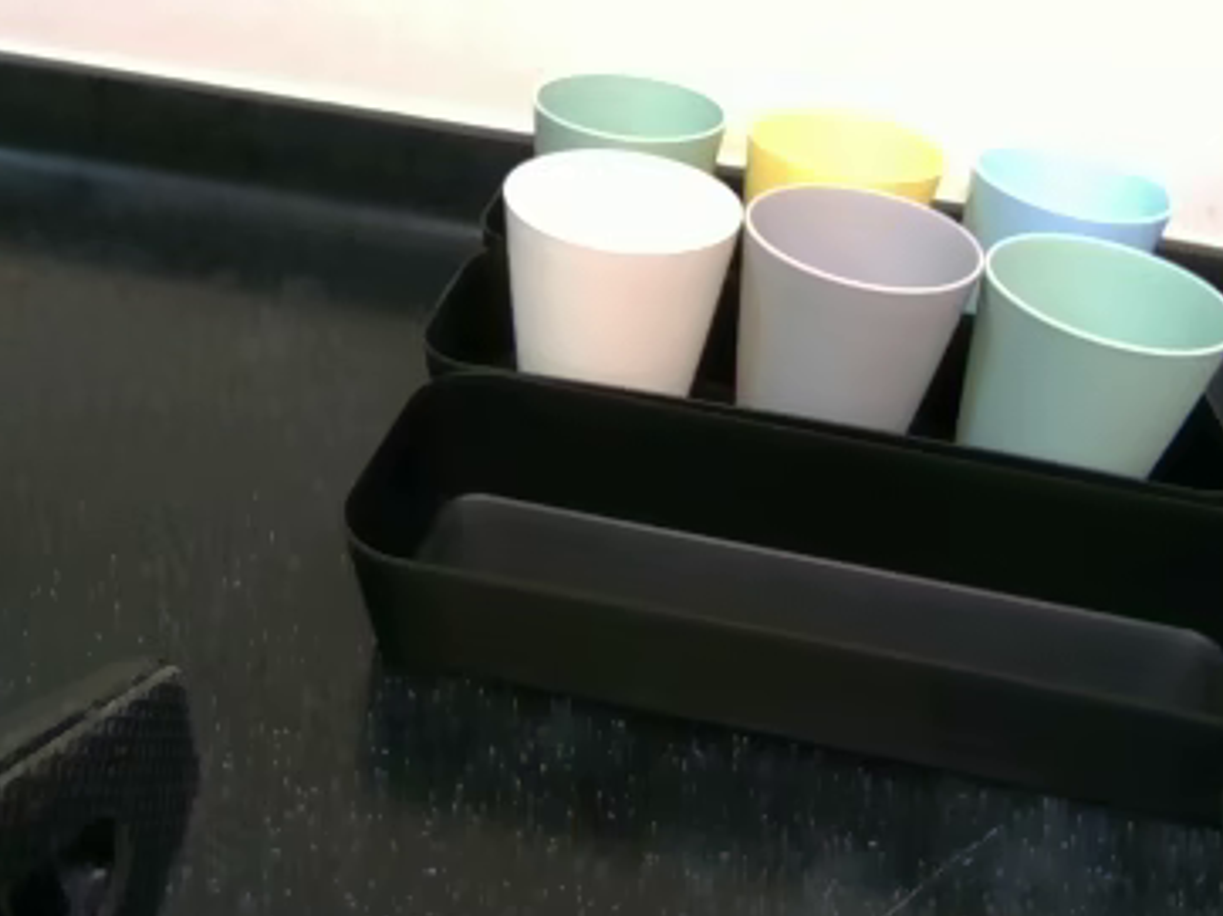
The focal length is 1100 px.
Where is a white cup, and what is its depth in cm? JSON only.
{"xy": [623, 221], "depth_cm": 38.8}
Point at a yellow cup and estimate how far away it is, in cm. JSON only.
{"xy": [893, 150], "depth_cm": 43.3}
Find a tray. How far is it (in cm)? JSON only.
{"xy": [636, 552], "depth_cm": 34.1}
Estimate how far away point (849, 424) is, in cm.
34.8
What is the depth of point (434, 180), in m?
0.520
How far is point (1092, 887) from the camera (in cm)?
26.0
